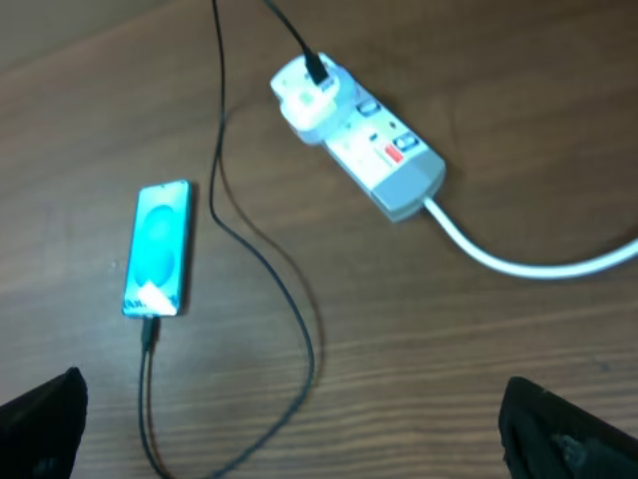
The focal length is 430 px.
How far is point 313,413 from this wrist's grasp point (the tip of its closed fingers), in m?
0.276

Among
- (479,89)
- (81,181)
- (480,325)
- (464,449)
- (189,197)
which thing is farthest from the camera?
(81,181)

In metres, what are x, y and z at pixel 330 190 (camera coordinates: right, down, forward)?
(0.010, -0.047, 0.416)

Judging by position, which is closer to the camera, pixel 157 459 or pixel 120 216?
pixel 157 459

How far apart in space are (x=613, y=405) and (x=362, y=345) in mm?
174

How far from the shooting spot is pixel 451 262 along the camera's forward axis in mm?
361

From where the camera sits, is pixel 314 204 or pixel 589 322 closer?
pixel 589 322

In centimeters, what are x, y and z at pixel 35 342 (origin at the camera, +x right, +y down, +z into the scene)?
(-31.2, 11.3, 45.3)

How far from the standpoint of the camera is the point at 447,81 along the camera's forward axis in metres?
0.422

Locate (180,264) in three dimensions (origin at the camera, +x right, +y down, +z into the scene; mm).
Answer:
(-140, 25, 425)

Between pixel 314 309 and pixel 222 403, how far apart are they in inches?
4.53

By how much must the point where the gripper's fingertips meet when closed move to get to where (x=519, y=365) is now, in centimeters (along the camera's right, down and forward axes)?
(15.1, 5.7, 22.7)

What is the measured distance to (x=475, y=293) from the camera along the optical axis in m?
0.348

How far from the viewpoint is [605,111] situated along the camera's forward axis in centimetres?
37.0

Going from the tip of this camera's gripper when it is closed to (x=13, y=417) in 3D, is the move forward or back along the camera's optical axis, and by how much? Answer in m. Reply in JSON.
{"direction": "back", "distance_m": 0.026}

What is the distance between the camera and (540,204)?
1.175 feet

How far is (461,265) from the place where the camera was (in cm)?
35.8

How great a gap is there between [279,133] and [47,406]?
1.334 ft

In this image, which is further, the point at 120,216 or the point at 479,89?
the point at 120,216

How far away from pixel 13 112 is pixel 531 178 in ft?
2.276

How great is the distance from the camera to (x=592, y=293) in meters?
0.325

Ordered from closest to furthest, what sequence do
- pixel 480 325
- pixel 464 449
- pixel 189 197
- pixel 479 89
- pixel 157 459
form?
pixel 464 449, pixel 480 325, pixel 157 459, pixel 479 89, pixel 189 197

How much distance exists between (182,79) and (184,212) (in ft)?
0.646

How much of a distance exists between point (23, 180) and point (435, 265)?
0.539m

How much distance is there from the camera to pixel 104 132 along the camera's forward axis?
0.540 metres

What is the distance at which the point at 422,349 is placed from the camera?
13.53 inches

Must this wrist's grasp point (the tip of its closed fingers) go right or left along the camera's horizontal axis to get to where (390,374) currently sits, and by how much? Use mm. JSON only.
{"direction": "right", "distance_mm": 61}
